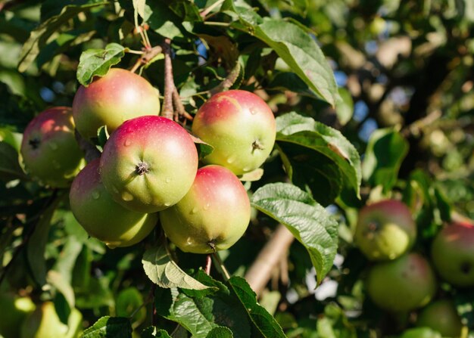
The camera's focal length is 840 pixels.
(1) What's the depth of the green leaf @ <298, 54> in this frame?
Solution: The depth is 27.4in.
(2) How much greater is the camera distance to the point at <343, 167> than to the point at <126, 106>?
Solution: Close to 4.0in.
(3) Compute the depth of the point at <217, 206> in camera coordinates.
Solution: I'd estimate 23.5in.
